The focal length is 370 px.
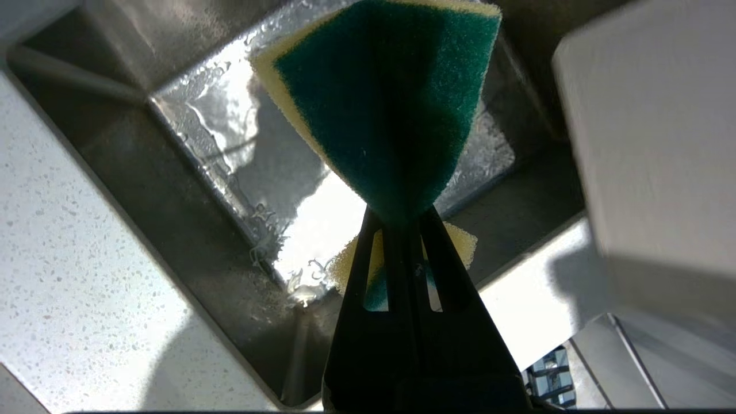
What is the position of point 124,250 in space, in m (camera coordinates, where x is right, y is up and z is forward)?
(-0.208, -0.034, 0.319)

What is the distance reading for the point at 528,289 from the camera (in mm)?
361

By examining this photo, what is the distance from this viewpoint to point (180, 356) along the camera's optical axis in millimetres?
335

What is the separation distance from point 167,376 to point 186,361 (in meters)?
0.02

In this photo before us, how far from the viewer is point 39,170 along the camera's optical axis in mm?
305

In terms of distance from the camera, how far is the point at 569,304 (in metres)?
0.37

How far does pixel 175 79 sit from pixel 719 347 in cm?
86.2

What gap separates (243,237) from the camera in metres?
0.52

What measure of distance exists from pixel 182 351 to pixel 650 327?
2.599ft

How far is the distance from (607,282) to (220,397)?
39.1 centimetres

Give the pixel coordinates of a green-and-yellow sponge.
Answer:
(384, 98)

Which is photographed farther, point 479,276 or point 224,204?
point 224,204

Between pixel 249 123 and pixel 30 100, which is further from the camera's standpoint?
pixel 249 123

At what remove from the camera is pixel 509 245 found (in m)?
0.38

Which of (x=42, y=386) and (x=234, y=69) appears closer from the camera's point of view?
(x=42, y=386)

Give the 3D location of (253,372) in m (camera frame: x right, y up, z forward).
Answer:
(-0.108, -0.152, 0.352)

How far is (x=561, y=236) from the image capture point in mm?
358

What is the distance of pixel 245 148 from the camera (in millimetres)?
498
